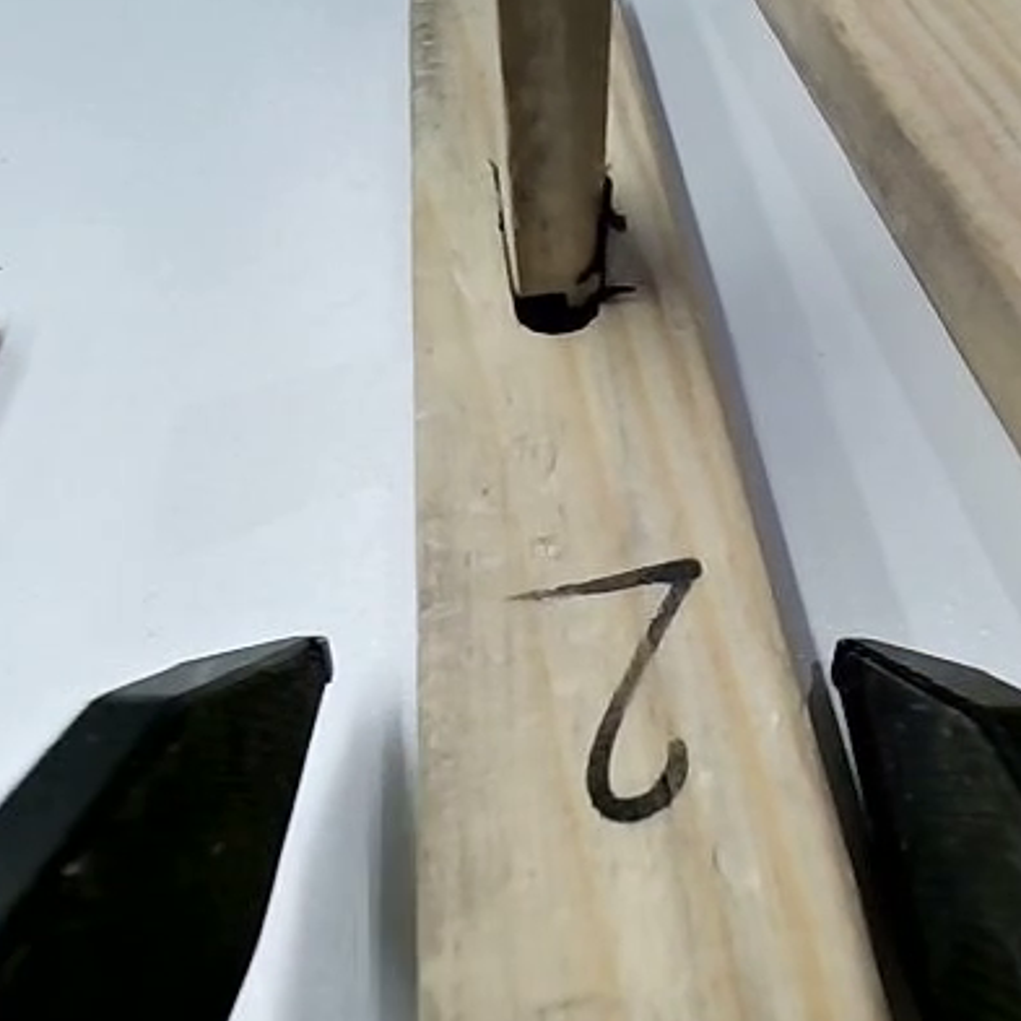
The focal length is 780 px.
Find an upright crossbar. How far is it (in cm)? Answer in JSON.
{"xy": [552, 50], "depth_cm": 7.9}
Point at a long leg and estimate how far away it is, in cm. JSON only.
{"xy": [1017, 206], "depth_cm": 12.1}
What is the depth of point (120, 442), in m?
0.139
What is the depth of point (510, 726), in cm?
8.6
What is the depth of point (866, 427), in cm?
12.9
